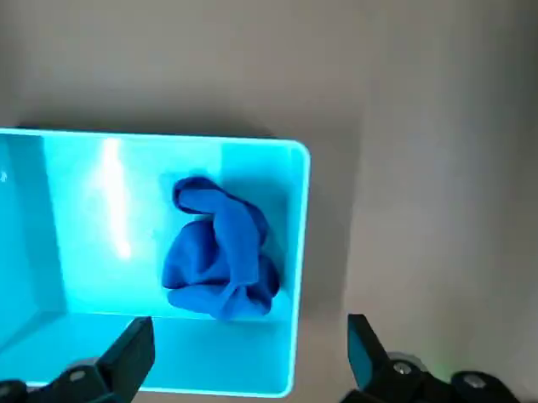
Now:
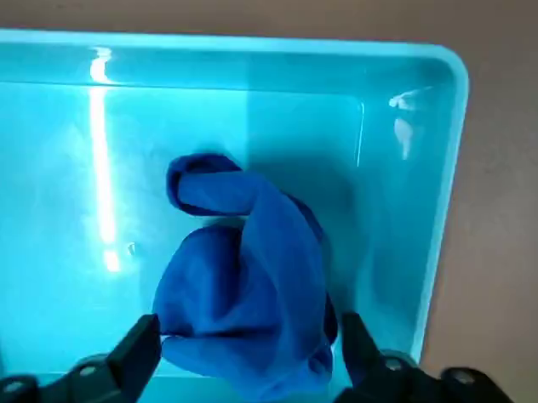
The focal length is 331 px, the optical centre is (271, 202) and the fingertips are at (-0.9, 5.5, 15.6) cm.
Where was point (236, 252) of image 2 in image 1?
[212, 235]
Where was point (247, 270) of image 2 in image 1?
[218, 245]
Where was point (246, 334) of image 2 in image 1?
[216, 282]
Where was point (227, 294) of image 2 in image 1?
[207, 259]
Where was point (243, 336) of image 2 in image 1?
[215, 283]
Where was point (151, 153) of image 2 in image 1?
[161, 176]
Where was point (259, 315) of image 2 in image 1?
[223, 271]
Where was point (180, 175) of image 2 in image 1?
[180, 191]
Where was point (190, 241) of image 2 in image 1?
[185, 229]
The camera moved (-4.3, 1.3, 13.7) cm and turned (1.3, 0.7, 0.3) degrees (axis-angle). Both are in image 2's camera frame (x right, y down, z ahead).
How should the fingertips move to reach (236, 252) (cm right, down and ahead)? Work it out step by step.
In image 1: (212, 235)
Lens distortion: small
With the camera's turn undone = (212, 235) rotated by (-1.3, -0.7, -0.3) degrees = (208, 243)
Parallax in x = 208 − 236 = -28 px
Pixels from centre = 208 − 271 = -63 px
Depth = (focal length × move right − pixels from centre × move ahead) / parallax = (331 × (-4.3) − (-63) × 13.7) / (-28) = (-1423.3 − (-863.1)) / (-28) = -560.2 / (-28) = 20.0 cm
Right of the camera = (x − centre x) × depth / focal length = (236 − 271) × 20.0 / 331 = -2.1 cm
Down from the camera = (y − centre y) × depth / focal length = (252 − 202) × 20.0 / 331 = 3.0 cm
From the fingertips = (right, down, depth) − fingertips = (-2.1, 3.0, 20.0) − (-0.9, 5.5, 15.6) = (-1.2, -2.5, 4.4) cm
Between the fingers? no
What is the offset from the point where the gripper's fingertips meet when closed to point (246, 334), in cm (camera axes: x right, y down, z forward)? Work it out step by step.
In image 1: (216, 282)
Lens distortion: small
With the camera's turn undone = (216, 282) rotated by (-1.3, -0.7, -0.3) degrees = (212, 290)
Parallax in y = 290 − 334 = -44 px
Pixels from centre = 290 − 202 = 88 px
Depth = (focal length × move down − pixels from centre × move ahead) / parallax = (331 × 1.3 − 88 × 13.7) / (-44) = (430.3 − 1205.6) / (-44) = -775.3 / (-44) = 17.6 cm
Right of the camera = (x − centre x) × depth / focal length = (246 − 271) × 17.6 / 331 = -1.3 cm
Down from the camera = (y − centre y) × depth / focal length = (334 − 202) × 17.6 / 331 = 7.0 cm
From the fingertips = (right, down, depth) − fingertips = (-1.3, 7.0, 17.6) − (-0.9, 5.5, 15.6) = (-0.4, 1.5, 2.0) cm
Between the fingers? no
